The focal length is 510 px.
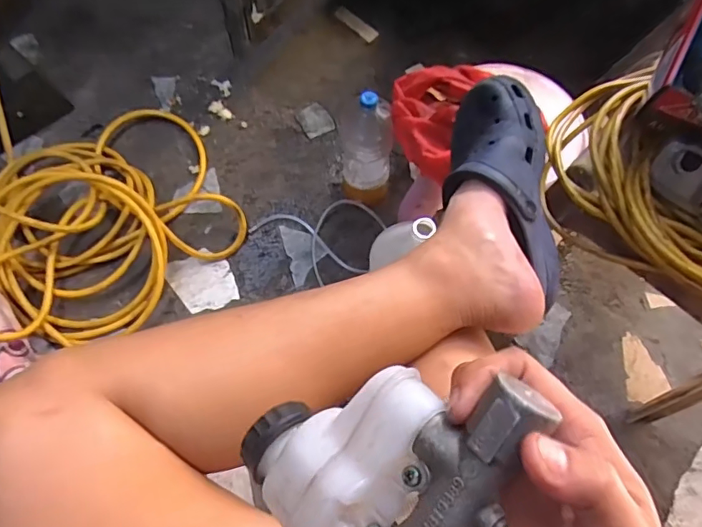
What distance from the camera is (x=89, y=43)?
1264mm

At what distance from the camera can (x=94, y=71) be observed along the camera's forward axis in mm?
1257

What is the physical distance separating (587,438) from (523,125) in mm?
413

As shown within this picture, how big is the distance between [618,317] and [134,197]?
103.1 cm

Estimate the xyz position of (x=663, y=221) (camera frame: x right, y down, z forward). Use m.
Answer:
(0.412, -0.055, 0.675)

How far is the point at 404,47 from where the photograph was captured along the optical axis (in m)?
1.396

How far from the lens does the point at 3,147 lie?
1153 millimetres

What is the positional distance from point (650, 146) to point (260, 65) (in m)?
0.926

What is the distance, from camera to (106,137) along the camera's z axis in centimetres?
120.9

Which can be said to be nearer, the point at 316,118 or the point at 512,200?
the point at 512,200

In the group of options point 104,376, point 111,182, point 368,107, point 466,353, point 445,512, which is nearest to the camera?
point 445,512

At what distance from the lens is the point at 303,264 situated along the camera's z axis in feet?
3.639

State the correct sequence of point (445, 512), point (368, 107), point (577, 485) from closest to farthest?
point (577, 485)
point (445, 512)
point (368, 107)

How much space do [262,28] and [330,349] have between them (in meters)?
1.013

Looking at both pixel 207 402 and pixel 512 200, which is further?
pixel 512 200

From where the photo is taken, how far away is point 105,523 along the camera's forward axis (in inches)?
14.19

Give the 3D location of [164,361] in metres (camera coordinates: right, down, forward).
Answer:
(-0.147, 0.077, 0.406)

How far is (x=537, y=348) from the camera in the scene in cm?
104.2

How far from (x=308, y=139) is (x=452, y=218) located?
0.798 meters

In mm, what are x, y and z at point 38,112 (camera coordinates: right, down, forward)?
(-731, -352, 1200)

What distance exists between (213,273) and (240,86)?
50.5 centimetres

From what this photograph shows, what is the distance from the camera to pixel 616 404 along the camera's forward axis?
3.290 ft

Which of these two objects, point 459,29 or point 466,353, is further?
point 459,29
